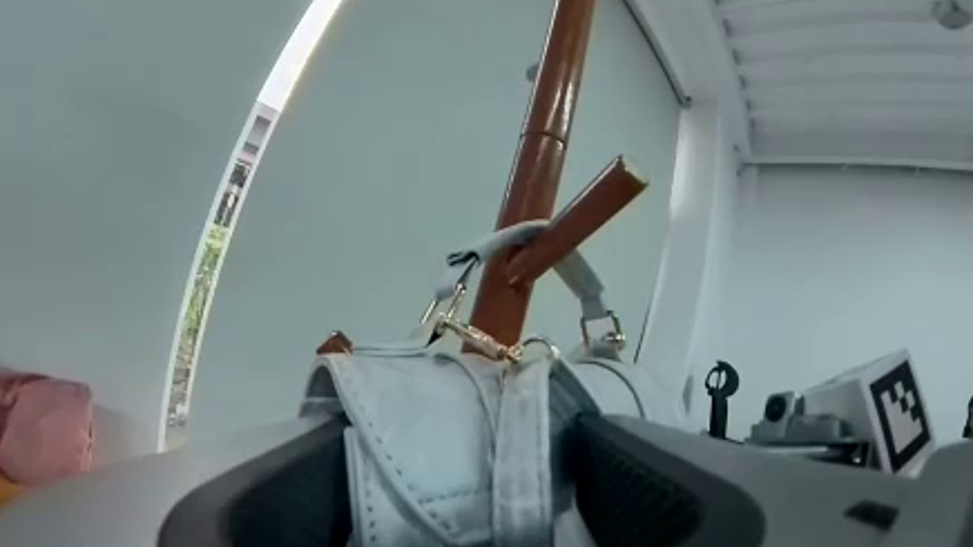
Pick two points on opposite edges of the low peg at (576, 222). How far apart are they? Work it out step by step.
Actual size ≈ 7.1 cm
Endpoints: (509, 284), (631, 173)
Size in pixels = √((631 − 509)² + (284 − 173)²) = 165 px
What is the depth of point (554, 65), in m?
0.211
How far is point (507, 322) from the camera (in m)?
0.155
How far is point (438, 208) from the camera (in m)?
0.685
